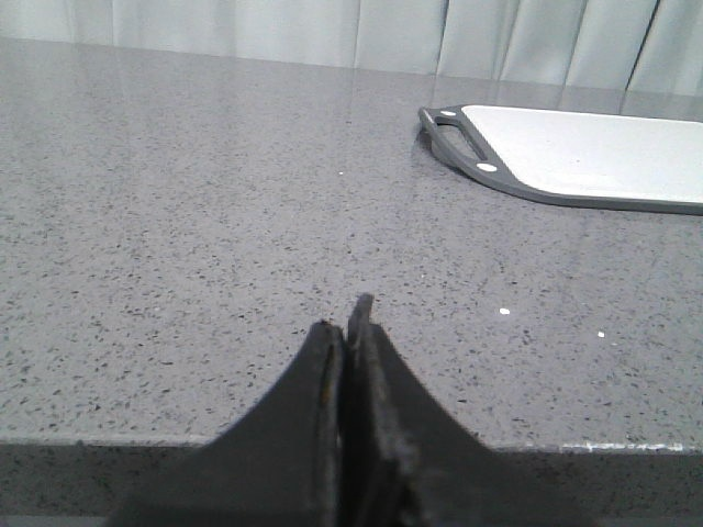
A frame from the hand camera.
the point at (360, 411) camera distance (millimetres) = 89
viewer distance to the point at (45, 445) (millimetres) = 171
range to the point at (215, 205) (millimetres) = 328
